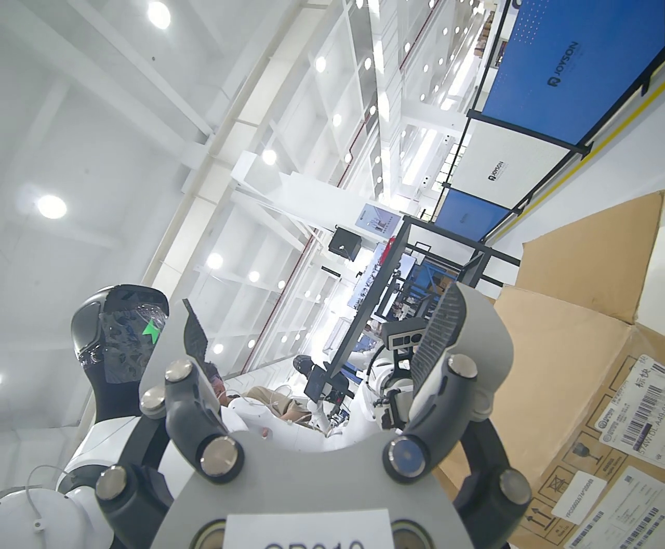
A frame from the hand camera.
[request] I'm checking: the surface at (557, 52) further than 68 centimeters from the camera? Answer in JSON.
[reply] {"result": true}
